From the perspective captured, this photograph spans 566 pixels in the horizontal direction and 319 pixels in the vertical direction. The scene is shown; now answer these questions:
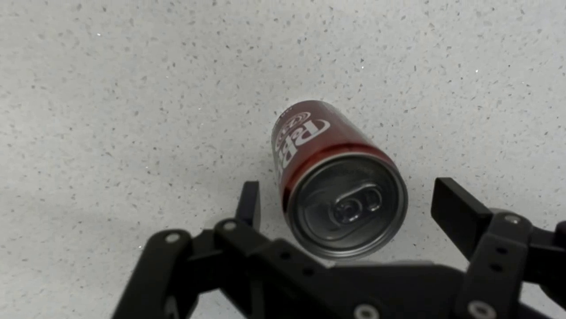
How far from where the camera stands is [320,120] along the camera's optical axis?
174mm

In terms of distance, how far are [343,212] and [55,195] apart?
214mm

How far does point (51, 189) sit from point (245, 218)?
191 mm

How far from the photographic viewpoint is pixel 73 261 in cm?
25.7

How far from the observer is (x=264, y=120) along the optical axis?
0.23m

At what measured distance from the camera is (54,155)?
0.23m

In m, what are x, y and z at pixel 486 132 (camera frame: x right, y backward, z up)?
(0.157, -0.253, 0.018)

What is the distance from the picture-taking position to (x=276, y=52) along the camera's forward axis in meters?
0.21

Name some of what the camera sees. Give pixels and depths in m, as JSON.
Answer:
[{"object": "red can", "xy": [332, 177], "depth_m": 0.137}]

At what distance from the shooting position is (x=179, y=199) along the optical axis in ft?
0.81

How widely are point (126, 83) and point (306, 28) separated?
0.12 metres

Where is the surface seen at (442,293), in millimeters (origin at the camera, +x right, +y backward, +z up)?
(40, -82, -35)

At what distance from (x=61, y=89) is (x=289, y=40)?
15.2 cm

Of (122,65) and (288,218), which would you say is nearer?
(288,218)

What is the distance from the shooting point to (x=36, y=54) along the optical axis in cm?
20.1

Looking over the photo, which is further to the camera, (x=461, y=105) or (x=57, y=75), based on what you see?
(x=461, y=105)

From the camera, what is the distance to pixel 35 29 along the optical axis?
0.20m

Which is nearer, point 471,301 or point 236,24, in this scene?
point 471,301
